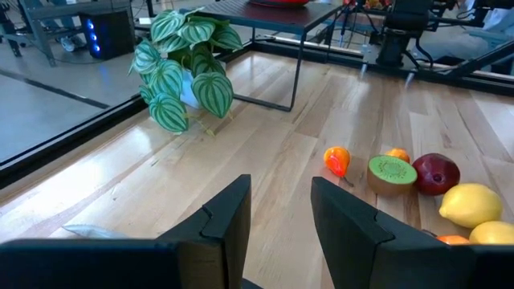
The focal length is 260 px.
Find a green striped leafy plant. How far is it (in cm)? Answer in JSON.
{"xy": [188, 33], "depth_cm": 36.0}
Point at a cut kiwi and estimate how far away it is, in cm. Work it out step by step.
Location: (391, 173)
Endpoints: (367, 176), (416, 176)
Span in pixels = 416 - 367 = 49 px
Actual span: about 5.0 cm
Distance from the camera = focal length * actual span / span in pixels = 260 * 5.0 / 49 = 26.5 cm
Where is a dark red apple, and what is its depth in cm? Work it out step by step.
Location: (436, 168)
Endpoints: (418, 175), (459, 172)
Span in pixels = sqrt((459 - 418)^2 + (175 - 172)^2) = 41 px
Actual span: about 4.2 cm
Distance from the camera = focal length * actual span / span in pixels = 260 * 4.2 / 41 = 26.6 cm
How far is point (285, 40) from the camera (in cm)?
77.1
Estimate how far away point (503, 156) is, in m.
0.38
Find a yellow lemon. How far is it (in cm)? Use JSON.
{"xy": [470, 208], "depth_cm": 24.6}
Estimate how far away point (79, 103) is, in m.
2.21
